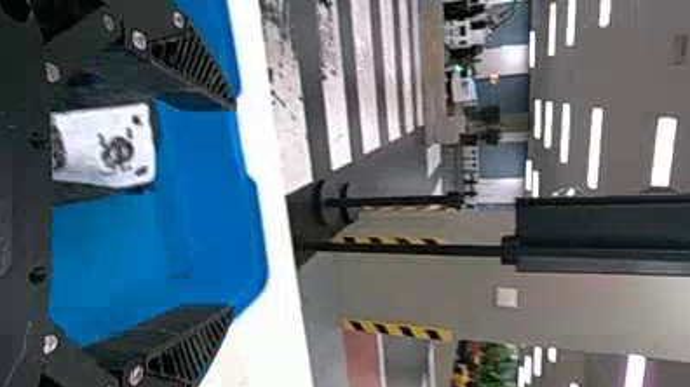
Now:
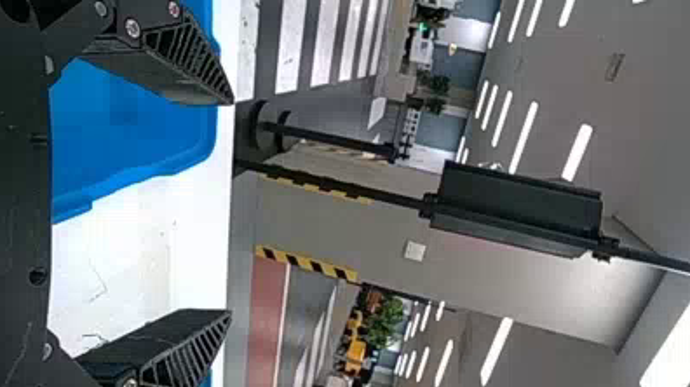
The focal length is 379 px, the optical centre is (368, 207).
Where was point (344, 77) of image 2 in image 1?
[394, 136]
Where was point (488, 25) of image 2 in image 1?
[524, 46]
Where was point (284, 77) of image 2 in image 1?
[338, 153]
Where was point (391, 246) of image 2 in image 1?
[479, 297]
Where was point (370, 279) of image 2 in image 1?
[466, 336]
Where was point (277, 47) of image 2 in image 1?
[326, 129]
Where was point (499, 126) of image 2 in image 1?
[564, 140]
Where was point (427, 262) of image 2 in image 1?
[523, 307]
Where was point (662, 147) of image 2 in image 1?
out of view
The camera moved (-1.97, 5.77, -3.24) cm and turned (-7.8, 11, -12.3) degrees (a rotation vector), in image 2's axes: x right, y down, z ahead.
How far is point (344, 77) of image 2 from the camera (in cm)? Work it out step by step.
Match in image 1: (394, 136)
Lens distortion: small
With the camera's turn undone = (394, 136) rotated by (7.8, -11, 12.3) degrees = (342, 81)
Parallax in y = 81 − 77 = 4 px, too small to triangulate
Depth by eye ≈ 427.1 cm
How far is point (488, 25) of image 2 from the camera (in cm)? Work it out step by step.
Match in image 1: (524, 46)
Lens distortion: small
With the camera's turn undone = (524, 46) rotated by (7.8, -11, 12.3) degrees = (487, 25)
Parallax in x = 487 − 488 = -1 px, too small to triangulate
Depth by eye ≈ 1167.9 cm
